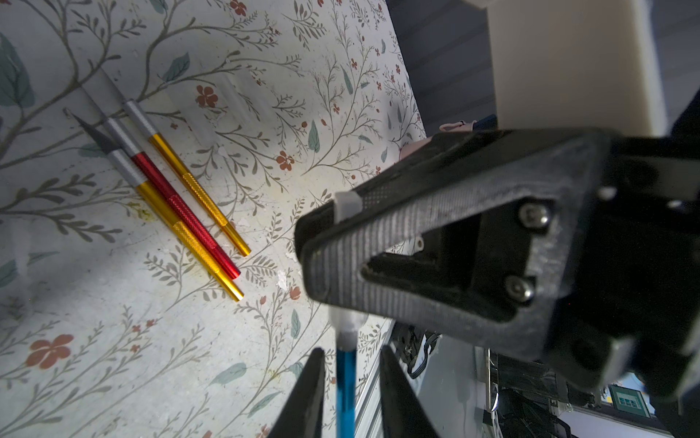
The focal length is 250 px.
1. Is the blue knife @ (346, 380) less than 3 cm away from the gripper tips or not? (Y/N)
Y
